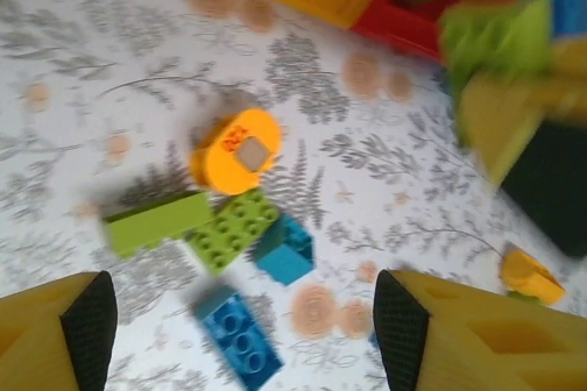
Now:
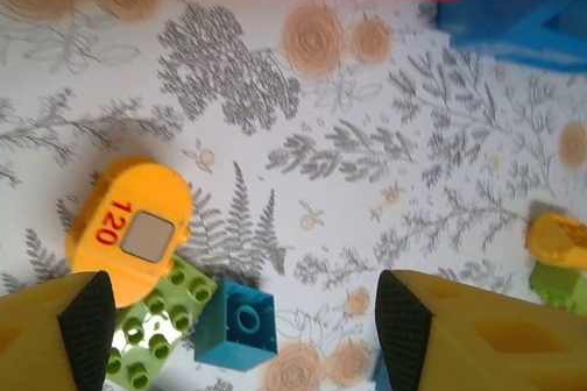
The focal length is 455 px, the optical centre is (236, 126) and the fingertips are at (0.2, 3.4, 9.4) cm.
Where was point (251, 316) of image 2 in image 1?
[299, 242]
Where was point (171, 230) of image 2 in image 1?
[267, 155]
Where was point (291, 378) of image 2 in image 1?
[312, 313]
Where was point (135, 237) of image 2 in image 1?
[245, 151]
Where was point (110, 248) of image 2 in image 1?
[229, 154]
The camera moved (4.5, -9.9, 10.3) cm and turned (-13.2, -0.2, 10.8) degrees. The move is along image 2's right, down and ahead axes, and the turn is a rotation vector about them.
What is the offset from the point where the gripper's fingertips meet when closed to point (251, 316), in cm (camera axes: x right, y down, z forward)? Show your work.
Match in image 1: (299, 242)
Lens distortion: small
Corrected for the turn = (299, 242) rotated by (13.2, 0.2, -10.8) degrees = (309, 122)
Shift in y = 122 - 316 = -194 px
Pixels from centre = 122 - 126 = -4 px
Depth = (focal length * move down - pixels from centre * move ahead) / shift = (455 * (-9.9) - (-4) * 10.3) / (-194) = (-4504.5 - (-41.2)) / (-194) = -4463.3 / (-194) = 23.0 cm
Right of the camera = (x - centre x) * depth / focal length = (251 - 236) * 23.0 / 455 = 0.8 cm
Down from the camera = (y - centre y) * depth / focal length = (316 - 126) * 23.0 / 455 = 9.6 cm
From the fingertips = (right, down, depth) - fingertips = (0.8, 9.6, 23.0) - (0.2, 3.4, 9.4) = (0.6, 6.2, 13.6) cm
Between the fingers? no
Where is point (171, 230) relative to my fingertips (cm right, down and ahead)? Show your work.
Match in image 1: (267, 155)
Lens distortion: small
Corrected for the turn = (267, 155) rotated by (13.2, 0.2, -10.8) degrees = (264, 43)
Shift in y = 43 - 230 = -187 px
Pixels from centre = 43 - 126 = -83 px
Depth = (focal length * move down - pixels from centre * move ahead) / shift = (455 * (-9.9) - (-83) * 10.3) / (-187) = (-4504.5 - (-854.9)) / (-187) = -3649.6 / (-187) = 19.5 cm
Right of the camera = (x - centre x) * depth / focal length = (171 - 236) * 19.5 / 455 = -2.8 cm
Down from the camera = (y - centre y) * depth / focal length = (230 - 126) * 19.5 / 455 = 4.5 cm
From the fingertips = (right, down, depth) - fingertips = (-2.8, 4.5, 19.5) - (0.2, 3.4, 9.4) = (-3.0, 1.1, 10.1) cm
Between the fingers? no
